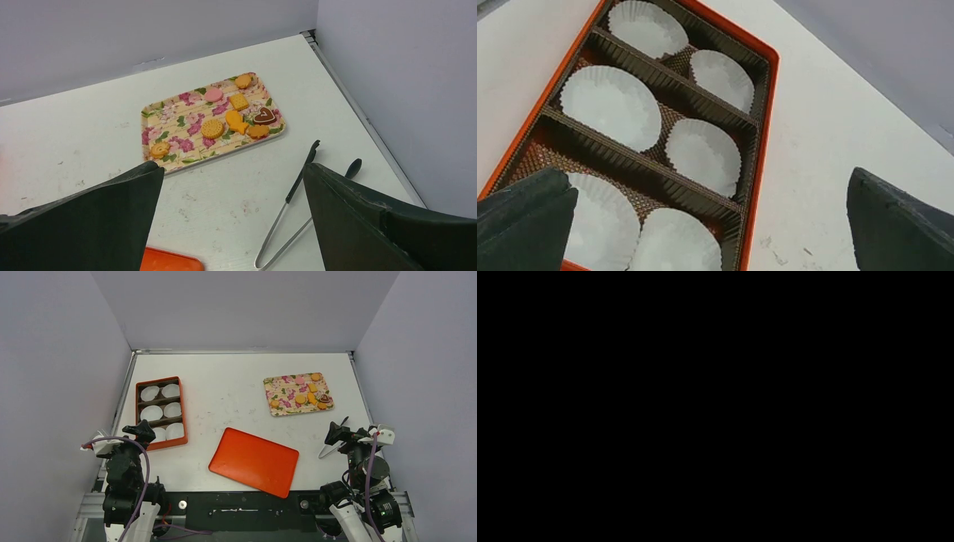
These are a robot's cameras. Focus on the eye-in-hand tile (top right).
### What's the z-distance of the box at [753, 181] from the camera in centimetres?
42.6

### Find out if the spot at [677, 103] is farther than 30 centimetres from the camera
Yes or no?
Yes.

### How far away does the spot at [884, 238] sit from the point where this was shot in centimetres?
11.2

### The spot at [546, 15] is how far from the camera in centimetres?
45.3

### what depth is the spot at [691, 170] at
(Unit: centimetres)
44.2

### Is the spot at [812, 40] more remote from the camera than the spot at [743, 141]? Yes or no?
Yes.

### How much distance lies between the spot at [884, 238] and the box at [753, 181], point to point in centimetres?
31.5

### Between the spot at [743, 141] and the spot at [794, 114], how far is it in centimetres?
13.6

